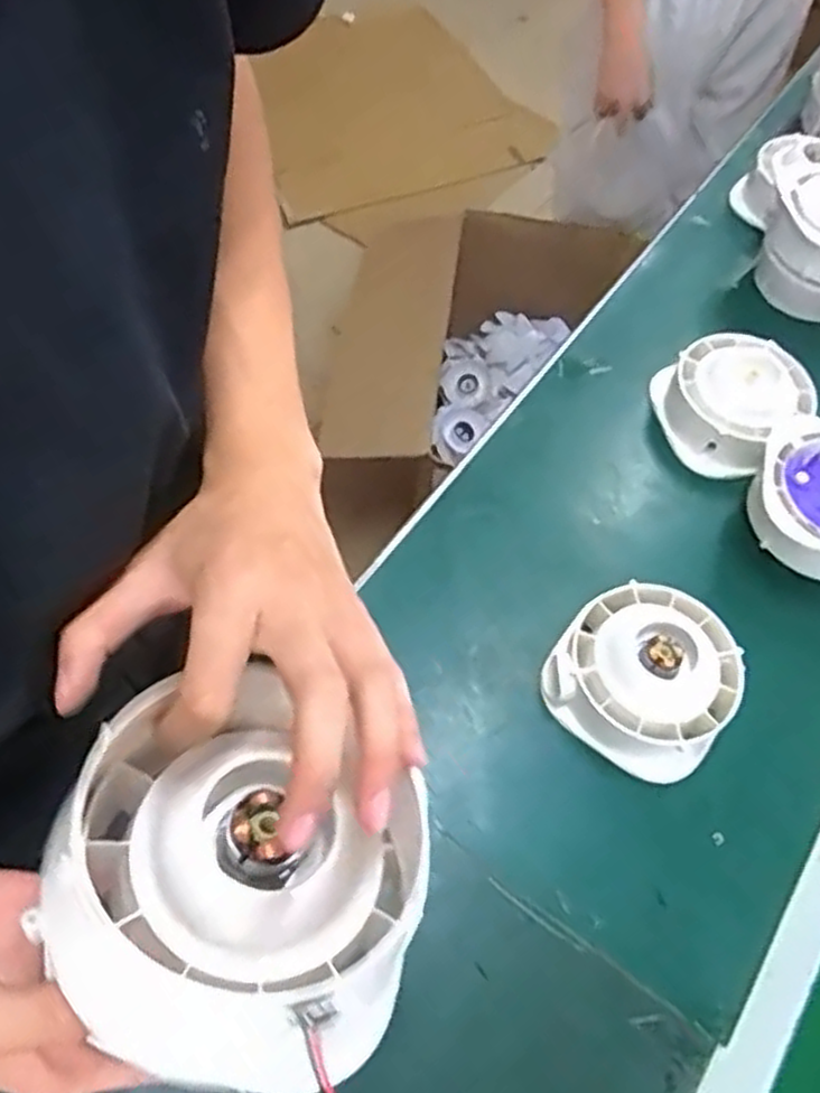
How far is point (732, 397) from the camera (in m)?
0.775
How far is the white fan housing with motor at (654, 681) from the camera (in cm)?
65.2
